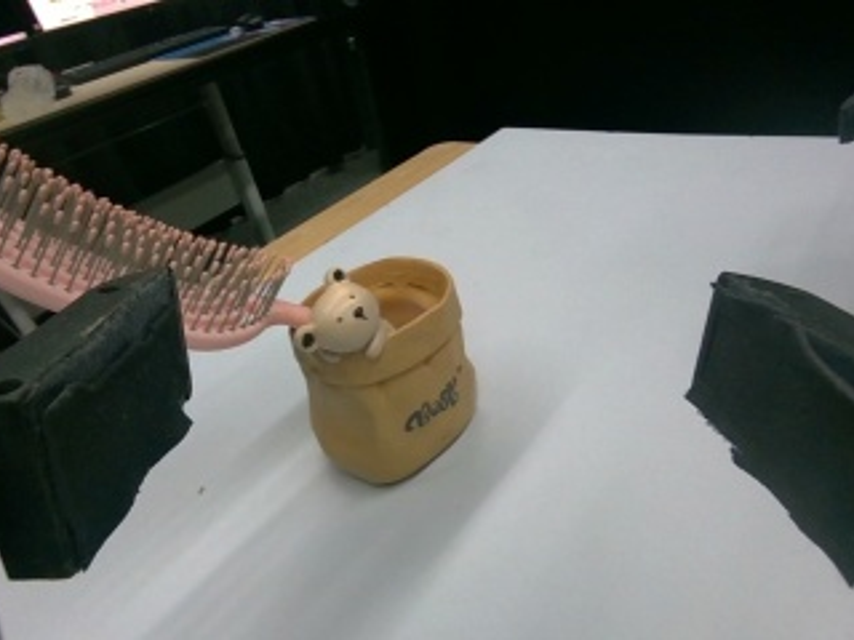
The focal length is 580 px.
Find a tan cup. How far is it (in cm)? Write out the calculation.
Position in the image: (393, 401)
Edge pixels: (309, 389), (462, 354)
Size in pixels = √((462 - 309)² + (389 - 354)²) = 157 px
Actual size ≈ 7.1 cm
Distance from the camera = focal length · actual size / size in pixels = 580 · 7.1 / 157 = 26.2 cm
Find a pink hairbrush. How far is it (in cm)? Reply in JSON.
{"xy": [49, 241], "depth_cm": 17.3}
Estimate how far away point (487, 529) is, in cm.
24.1
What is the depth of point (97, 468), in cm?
7.2
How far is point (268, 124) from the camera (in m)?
2.30
